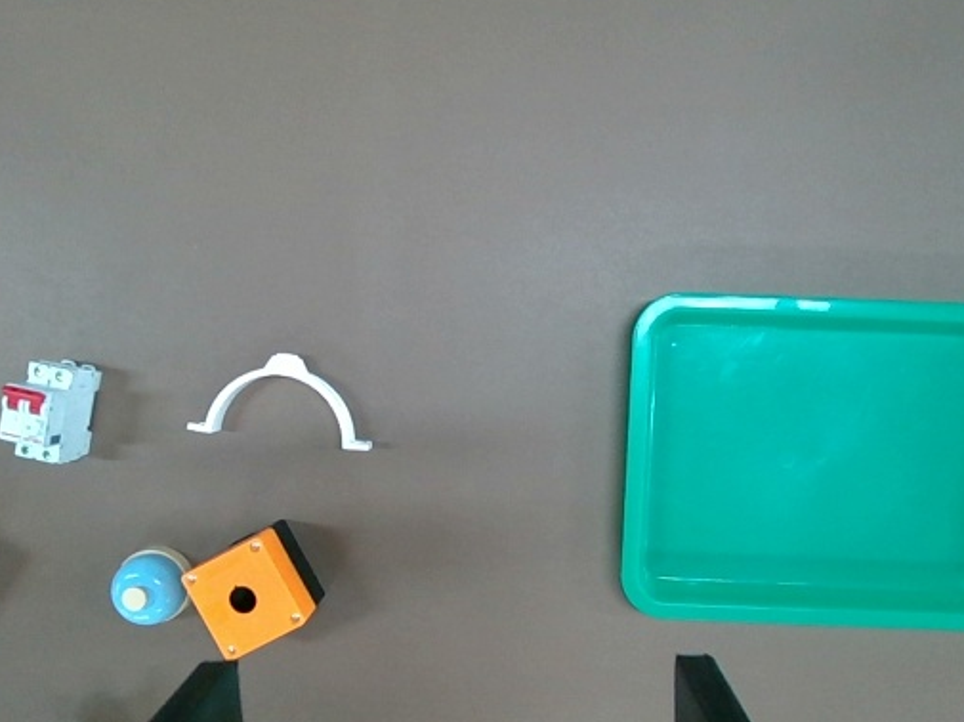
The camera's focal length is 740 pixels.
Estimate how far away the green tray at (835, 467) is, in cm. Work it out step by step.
Actual size ≈ 26.2 cm
Opposite edges: (830, 622), (844, 300)
Size in pixels = √((844 − 830)² + (622 − 300)²) = 322 px
Depth = focal length × actual size ÷ size in pixels = 740 × 26.2 ÷ 322 = 60.2 cm
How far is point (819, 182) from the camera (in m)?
0.598
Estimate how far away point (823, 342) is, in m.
0.607
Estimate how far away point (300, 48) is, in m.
0.600
